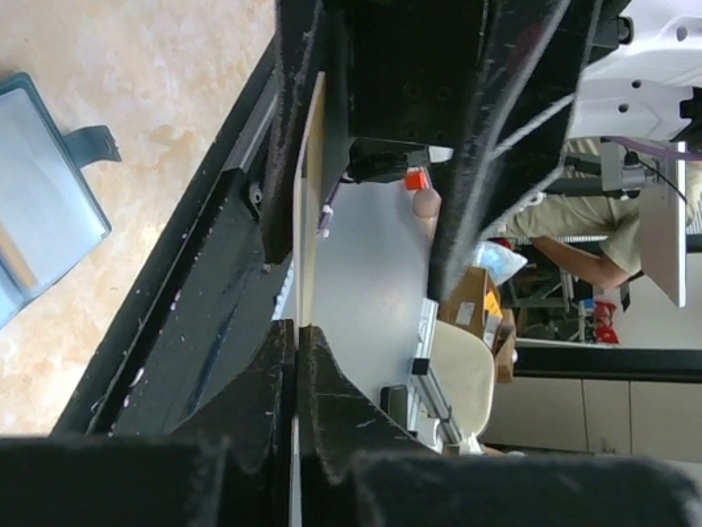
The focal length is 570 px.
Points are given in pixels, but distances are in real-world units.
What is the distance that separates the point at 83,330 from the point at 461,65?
0.876 feet

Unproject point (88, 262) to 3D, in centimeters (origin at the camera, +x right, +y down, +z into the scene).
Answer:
(-16.2, -0.1, 33.5)

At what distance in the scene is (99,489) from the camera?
0.031m

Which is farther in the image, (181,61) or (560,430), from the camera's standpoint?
(560,430)

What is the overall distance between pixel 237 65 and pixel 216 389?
284mm

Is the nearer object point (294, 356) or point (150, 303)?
point (294, 356)

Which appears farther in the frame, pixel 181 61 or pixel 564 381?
pixel 564 381

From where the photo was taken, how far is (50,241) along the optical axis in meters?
0.296

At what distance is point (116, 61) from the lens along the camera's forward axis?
0.364 m

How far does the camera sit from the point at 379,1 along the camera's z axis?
17.4cm

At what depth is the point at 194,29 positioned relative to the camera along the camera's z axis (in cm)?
44.7

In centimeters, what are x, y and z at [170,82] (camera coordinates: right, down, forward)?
(-13.6, -13.6, 41.5)

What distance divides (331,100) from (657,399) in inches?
190.65

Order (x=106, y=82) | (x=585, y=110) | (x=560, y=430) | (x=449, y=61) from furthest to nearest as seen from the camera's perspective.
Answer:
1. (x=560, y=430)
2. (x=585, y=110)
3. (x=106, y=82)
4. (x=449, y=61)

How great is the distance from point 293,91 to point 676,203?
99.4cm

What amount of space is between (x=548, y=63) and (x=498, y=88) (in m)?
0.034

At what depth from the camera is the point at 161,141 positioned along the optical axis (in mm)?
404

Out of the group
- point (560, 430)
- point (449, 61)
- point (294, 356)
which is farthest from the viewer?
point (560, 430)

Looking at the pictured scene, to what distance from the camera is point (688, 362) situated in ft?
14.072

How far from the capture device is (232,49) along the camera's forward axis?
1.625ft

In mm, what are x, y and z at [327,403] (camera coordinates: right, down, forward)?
(-4, 23, 92)

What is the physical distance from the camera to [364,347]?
73.3cm

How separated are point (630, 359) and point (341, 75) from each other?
15.637ft
